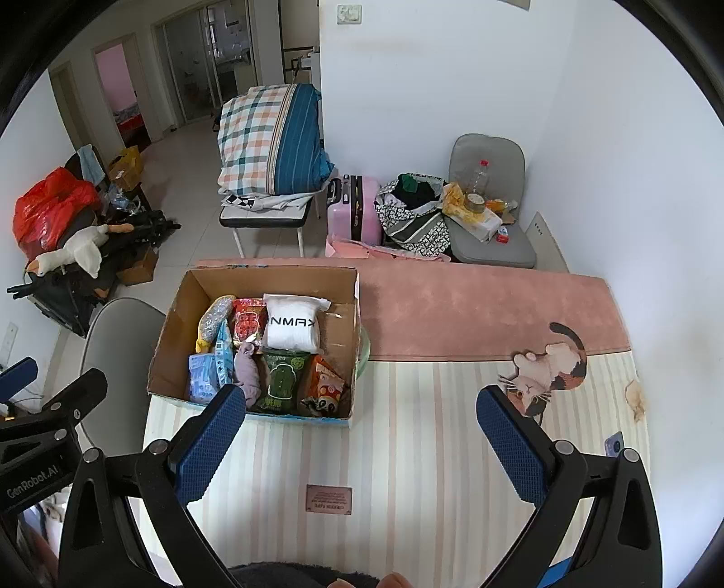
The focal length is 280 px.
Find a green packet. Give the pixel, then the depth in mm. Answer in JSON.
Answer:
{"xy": [281, 380], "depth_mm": 422}

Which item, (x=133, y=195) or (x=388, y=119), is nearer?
(x=388, y=119)

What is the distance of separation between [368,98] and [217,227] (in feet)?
4.419

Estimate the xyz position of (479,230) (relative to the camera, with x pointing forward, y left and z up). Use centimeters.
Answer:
(105.4, -49.8, 31.8)

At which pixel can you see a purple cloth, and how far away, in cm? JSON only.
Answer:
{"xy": [249, 369], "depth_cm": 44.4}

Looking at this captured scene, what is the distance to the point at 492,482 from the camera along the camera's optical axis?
0.381 meters

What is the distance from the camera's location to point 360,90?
0.870 metres

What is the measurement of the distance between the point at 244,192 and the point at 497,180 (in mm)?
1144

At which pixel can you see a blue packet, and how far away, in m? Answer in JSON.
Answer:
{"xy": [204, 378], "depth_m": 0.420}

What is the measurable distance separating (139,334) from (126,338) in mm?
39

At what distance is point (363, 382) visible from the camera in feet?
1.586

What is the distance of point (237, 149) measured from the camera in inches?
40.06

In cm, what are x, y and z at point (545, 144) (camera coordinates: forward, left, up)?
(88.6, -83.1, 72.6)

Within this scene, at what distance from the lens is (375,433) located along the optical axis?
436mm

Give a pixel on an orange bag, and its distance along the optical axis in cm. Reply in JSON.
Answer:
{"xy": [326, 385], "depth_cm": 41.6}

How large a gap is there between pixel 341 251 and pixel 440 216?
0.466m

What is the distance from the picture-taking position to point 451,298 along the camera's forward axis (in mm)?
579

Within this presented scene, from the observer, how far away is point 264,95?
0.973 m

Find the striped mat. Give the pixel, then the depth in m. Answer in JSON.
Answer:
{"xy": [407, 452], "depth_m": 0.417}

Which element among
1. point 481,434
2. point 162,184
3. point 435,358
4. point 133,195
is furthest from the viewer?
point 162,184

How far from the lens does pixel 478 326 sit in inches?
21.42

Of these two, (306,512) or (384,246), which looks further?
(384,246)

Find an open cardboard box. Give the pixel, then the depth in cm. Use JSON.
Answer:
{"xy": [170, 344], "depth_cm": 41.5}
